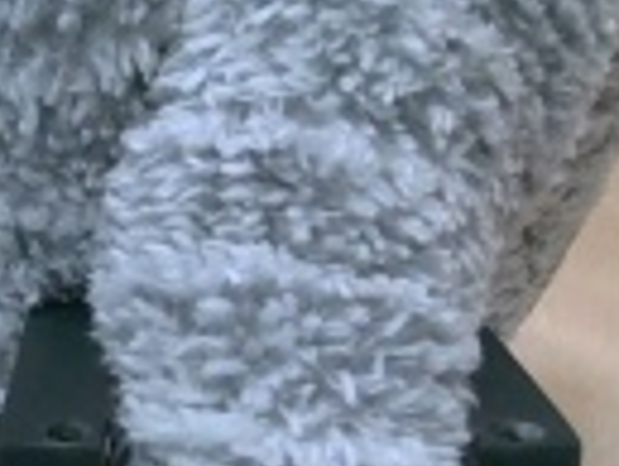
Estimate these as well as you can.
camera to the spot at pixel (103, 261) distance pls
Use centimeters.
approx. 8.7 cm
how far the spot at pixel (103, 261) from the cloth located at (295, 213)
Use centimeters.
approx. 1.7 cm
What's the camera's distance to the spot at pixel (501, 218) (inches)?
approx. 3.7 in
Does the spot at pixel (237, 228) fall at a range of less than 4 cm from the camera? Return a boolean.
false
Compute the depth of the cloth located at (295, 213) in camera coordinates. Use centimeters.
approx. 8.2 cm
